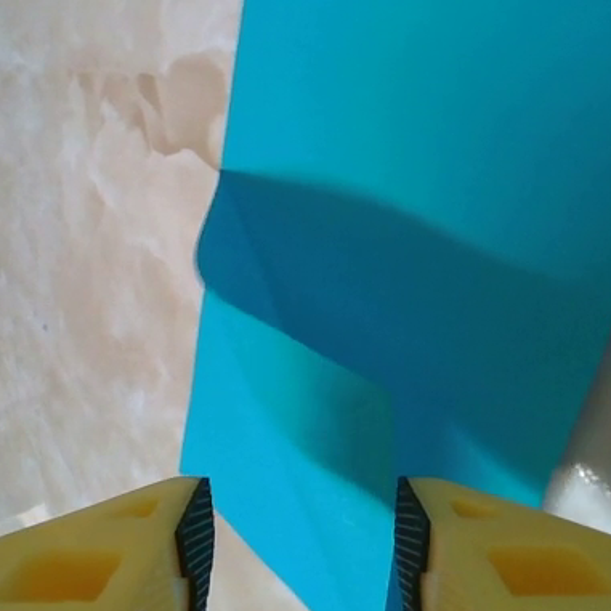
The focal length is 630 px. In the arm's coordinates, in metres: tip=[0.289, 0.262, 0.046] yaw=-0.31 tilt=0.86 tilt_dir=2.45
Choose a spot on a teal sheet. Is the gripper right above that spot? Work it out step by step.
Teal sheet: at (478, 61)
Where the gripper would land: (445, 437)
Gap right in the picture ≈ 0.005 m
Gap up in the picture ≈ 0.067 m
Picture right, in the arm's axes = (cos(yaw), sin(yaw)) = (cos(-0.31), sin(-0.31)) = (0.952, -0.305)
Picture up, in the arm's axes = (-sin(yaw), cos(yaw)) = (0.305, 0.952)
Move = gap right × picture right + gap up × picture up = 0.005 × (0.952, -0.305) + 0.067 × (0.305, 0.952) = (0.025, 0.062) m
Goal = tip + move = (0.289, 0.262) + (0.025, 0.062) = (0.314, 0.324) m
Distance to move = √(0.025² + 0.062²) = 0.067 m
Lined up (within 0.02 m)? 0.067 ≥ 0.02, so no
